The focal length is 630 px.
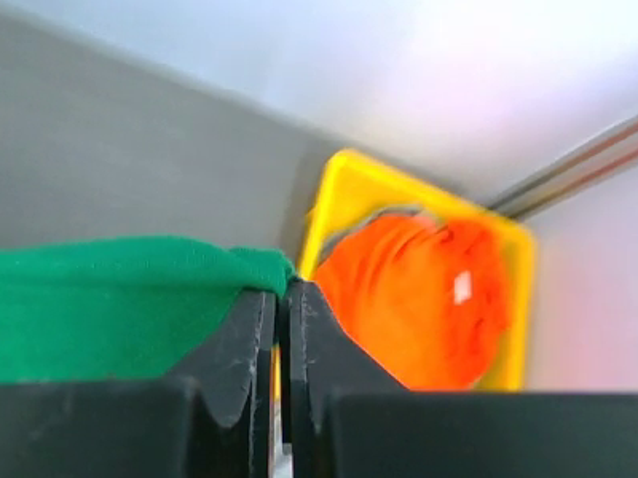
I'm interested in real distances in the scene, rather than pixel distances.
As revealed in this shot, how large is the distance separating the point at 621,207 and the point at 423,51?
23.5cm

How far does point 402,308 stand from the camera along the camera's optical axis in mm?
586

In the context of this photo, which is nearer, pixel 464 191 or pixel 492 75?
pixel 492 75

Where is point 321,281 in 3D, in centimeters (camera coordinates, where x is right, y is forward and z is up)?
(0.2, 58.0, -3.9)

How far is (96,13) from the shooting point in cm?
58.8

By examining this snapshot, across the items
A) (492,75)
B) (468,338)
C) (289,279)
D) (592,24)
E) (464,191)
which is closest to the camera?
(289,279)

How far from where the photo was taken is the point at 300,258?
64.0cm

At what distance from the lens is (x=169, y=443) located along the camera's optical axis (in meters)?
0.036

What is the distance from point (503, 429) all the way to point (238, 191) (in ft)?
2.027

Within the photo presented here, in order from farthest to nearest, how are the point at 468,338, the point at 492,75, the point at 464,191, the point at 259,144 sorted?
the point at 464,191 > the point at 259,144 > the point at 468,338 > the point at 492,75

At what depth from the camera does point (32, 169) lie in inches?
22.36

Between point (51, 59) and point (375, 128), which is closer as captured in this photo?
point (51, 59)

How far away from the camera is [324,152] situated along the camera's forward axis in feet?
2.289

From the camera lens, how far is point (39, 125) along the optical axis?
582 millimetres

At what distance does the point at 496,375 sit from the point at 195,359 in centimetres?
58.8

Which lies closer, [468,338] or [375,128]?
[468,338]

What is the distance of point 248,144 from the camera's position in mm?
663

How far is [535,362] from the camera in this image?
627 millimetres

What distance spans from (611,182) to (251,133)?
366 millimetres

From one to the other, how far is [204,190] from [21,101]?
0.194 meters

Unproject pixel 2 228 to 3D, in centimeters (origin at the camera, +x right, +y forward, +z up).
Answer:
(-28.1, 54.2, 0.9)

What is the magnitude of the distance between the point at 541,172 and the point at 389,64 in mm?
221

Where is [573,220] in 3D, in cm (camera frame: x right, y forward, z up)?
(25.9, 64.4, 1.9)
